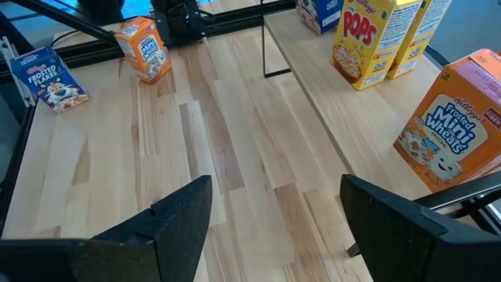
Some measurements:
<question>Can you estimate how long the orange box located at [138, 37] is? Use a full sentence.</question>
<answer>In real life, the orange box located at [138, 37] is about 12.7 cm long.</answer>
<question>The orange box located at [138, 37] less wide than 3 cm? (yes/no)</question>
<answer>No.</answer>
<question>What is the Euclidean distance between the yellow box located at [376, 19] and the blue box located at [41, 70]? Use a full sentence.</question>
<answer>The 3D distance between the yellow box located at [376, 19] and the blue box located at [41, 70] comes to 58.6 cm.</answer>
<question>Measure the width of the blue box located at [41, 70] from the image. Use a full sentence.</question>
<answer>In reality, the blue box located at [41, 70] is 8.2 cm wide.</answer>
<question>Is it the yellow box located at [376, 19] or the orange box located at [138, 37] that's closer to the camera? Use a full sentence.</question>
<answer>Of the two, the yellow box located at [376, 19] and the orange box located at [138, 37], the one nearest the camera is the yellow box.</answer>
